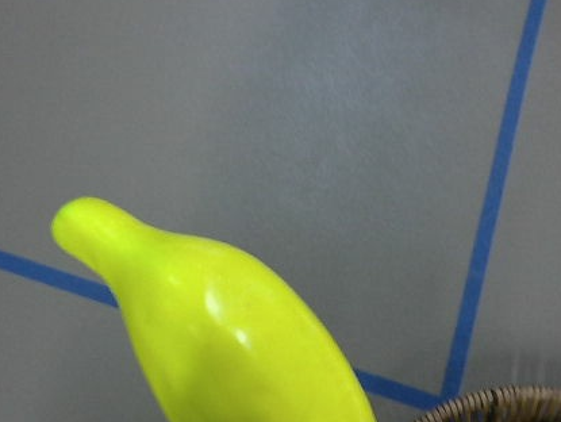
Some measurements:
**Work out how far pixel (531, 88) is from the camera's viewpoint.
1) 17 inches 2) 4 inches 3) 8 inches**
1

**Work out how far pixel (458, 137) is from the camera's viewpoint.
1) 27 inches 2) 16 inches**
2

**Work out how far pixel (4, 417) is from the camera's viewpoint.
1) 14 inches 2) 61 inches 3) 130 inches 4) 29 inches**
1

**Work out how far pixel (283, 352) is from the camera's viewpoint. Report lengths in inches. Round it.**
5 inches

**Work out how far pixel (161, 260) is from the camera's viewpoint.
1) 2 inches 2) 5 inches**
2

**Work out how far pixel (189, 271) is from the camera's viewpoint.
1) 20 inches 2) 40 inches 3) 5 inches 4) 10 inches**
3

